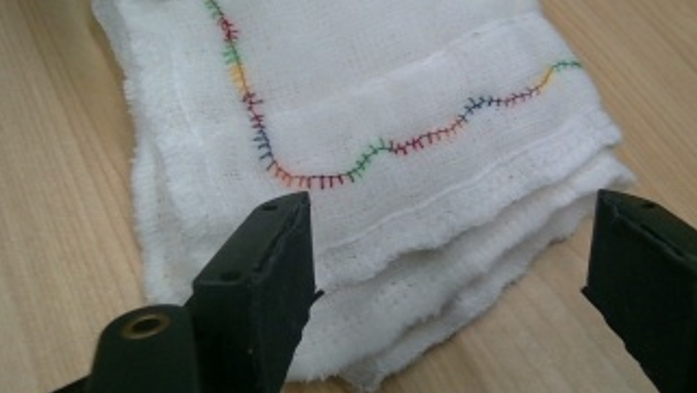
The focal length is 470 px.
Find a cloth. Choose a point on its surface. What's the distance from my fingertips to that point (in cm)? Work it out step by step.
Where the fingertips would meet: pixel (449, 216), depth ≈ 11.2 cm
Cloth: pixel (352, 68), depth ≈ 14.2 cm
Forward = object depth − fingertip depth = 14.2 − 11.2 = 3.0 cm
Right of the fingertips ≈ -2.7 cm
Down from the fingertips ≈ -4.3 cm
Total distance = √(forward² + right² + down²) = √(3.0² + (-2.7)² + (-4.3)²) = 5.9 cm
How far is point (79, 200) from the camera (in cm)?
13.7
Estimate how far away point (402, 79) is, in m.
0.14
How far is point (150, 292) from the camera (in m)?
0.13
